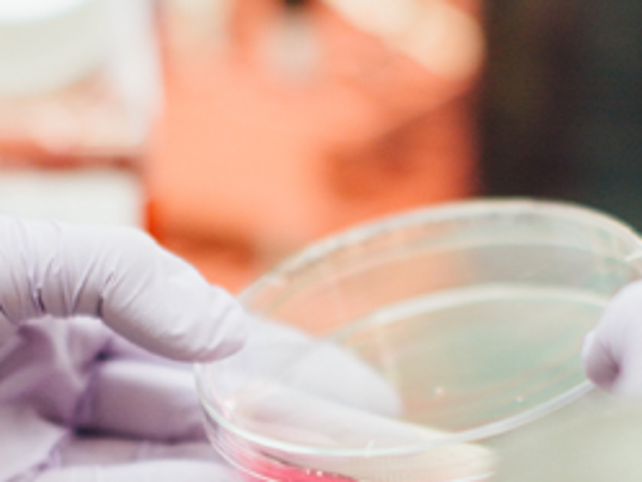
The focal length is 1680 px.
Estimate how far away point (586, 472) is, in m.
0.25
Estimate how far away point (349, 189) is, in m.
0.50
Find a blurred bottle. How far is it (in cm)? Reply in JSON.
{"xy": [14, 50], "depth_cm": 45.6}
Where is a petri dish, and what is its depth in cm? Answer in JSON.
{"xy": [416, 359], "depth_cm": 37.8}
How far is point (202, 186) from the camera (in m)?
0.50
